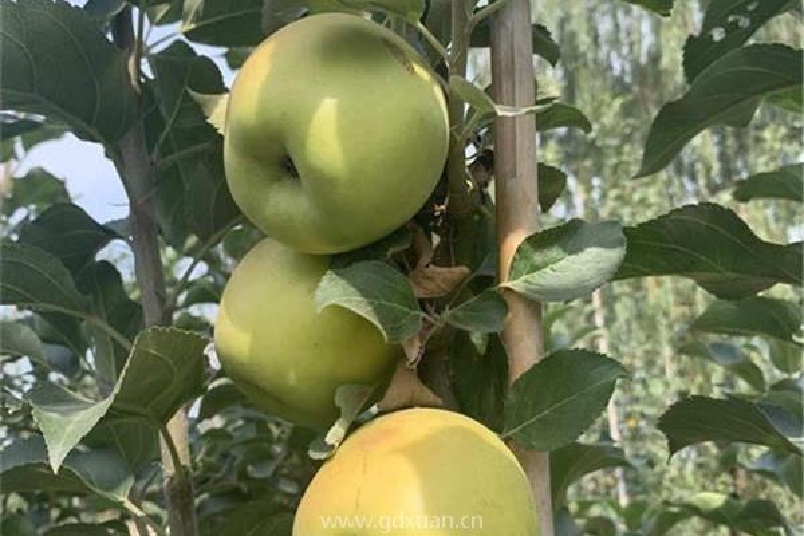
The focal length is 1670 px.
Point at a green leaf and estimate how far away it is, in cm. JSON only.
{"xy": [186, 146], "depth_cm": 78.6}
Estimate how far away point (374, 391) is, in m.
0.599
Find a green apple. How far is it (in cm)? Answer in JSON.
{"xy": [334, 134], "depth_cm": 55.4}
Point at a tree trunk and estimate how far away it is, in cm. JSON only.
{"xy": [153, 280], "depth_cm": 70.4}
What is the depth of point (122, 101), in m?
0.704
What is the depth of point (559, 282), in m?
0.575
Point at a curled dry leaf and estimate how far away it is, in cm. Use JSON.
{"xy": [408, 391], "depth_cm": 57.7}
